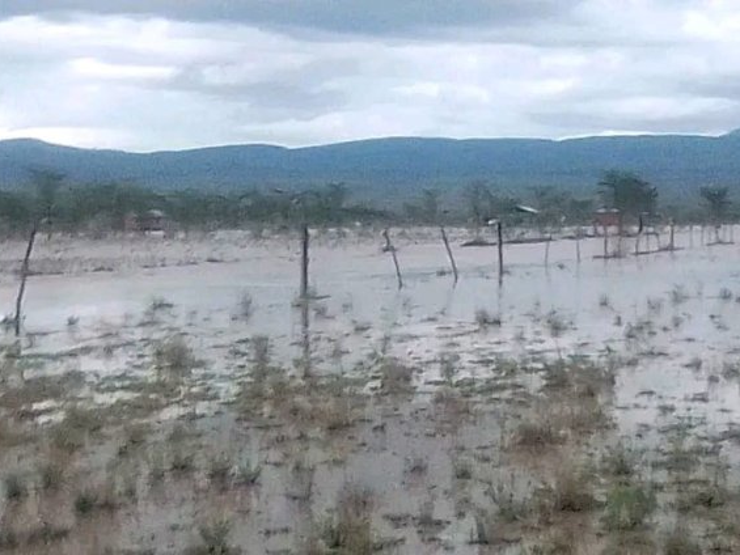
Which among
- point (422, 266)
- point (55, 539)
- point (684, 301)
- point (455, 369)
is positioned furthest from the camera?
point (422, 266)

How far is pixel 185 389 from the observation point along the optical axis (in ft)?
63.8

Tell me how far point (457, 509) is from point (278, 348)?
483 inches

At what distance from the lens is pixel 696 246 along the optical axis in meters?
64.8

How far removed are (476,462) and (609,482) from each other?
1.64 metres

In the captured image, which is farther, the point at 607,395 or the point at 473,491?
the point at 607,395

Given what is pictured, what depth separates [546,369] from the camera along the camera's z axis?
67.8ft

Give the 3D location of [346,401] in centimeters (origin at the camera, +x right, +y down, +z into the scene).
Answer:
(-26, 138, 1799)

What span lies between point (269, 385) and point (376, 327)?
873 cm

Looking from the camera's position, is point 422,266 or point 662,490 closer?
point 662,490

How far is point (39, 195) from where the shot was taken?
68.4 m

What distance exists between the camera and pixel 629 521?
442 inches

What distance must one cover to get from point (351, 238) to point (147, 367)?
5295 centimetres

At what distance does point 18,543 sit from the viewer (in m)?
11.2

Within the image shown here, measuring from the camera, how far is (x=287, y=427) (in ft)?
53.8

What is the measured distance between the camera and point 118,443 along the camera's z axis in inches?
607

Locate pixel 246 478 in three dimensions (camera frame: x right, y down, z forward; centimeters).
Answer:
(-102, 166, 1333)

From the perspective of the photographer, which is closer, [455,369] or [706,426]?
[706,426]

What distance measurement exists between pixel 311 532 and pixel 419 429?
497 centimetres

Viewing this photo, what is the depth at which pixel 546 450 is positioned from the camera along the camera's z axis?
1474 centimetres

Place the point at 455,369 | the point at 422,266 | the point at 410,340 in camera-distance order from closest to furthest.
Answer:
the point at 455,369
the point at 410,340
the point at 422,266

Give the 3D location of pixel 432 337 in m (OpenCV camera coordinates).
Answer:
(1.02, 0.97, 26.14)

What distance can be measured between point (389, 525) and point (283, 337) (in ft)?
47.8
